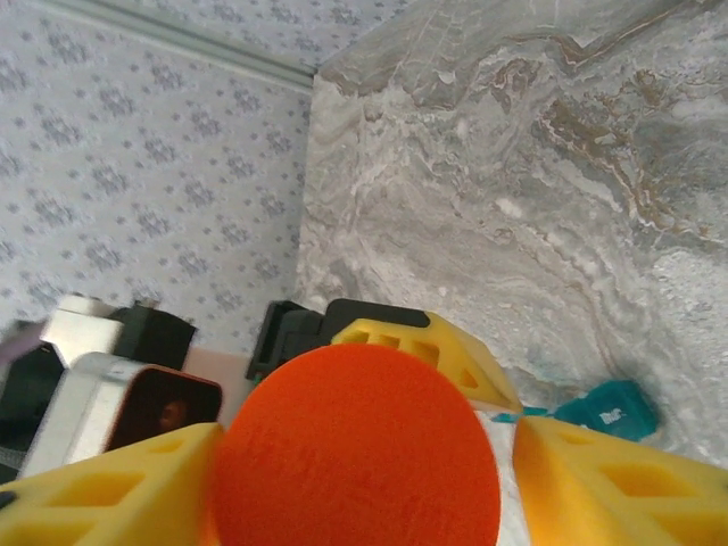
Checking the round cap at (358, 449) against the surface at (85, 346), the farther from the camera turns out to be the surface at (85, 346).
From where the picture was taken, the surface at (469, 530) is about 0.07 m away.
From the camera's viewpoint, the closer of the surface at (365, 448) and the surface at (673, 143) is the surface at (365, 448).
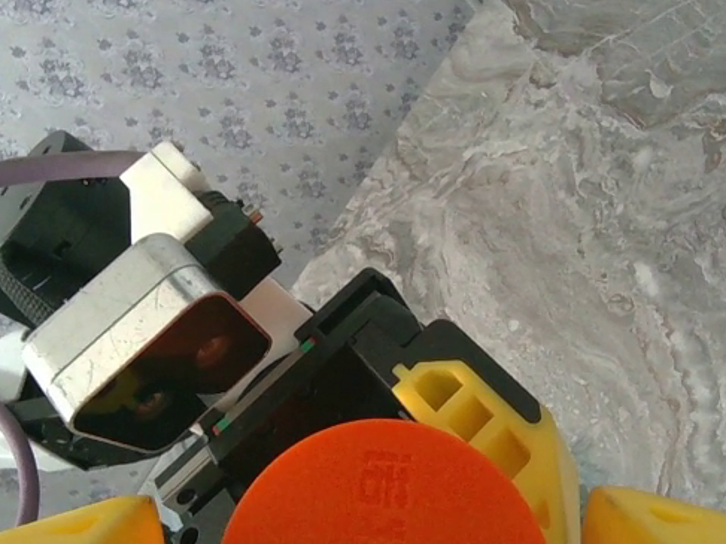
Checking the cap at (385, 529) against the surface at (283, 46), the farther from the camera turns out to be the surface at (283, 46).
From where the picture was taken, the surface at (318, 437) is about 0.09 m away.
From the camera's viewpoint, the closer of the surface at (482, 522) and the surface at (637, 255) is the surface at (482, 522).
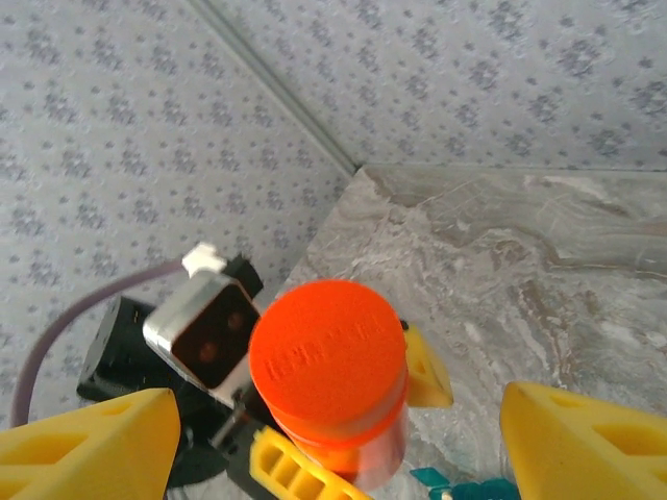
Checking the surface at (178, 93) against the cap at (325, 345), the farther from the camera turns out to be the surface at (178, 93).
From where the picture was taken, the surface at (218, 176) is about 0.80 m away.
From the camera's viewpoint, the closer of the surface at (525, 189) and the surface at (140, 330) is the surface at (140, 330).
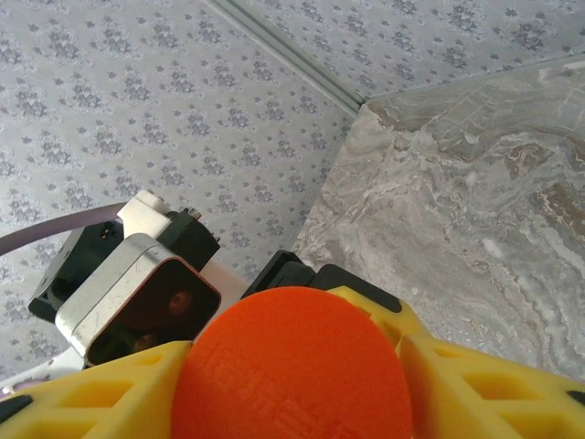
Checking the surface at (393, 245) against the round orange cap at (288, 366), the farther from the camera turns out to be the surface at (393, 245).
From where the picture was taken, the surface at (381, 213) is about 0.61 m away.
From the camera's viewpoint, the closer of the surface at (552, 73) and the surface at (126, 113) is the surface at (552, 73).
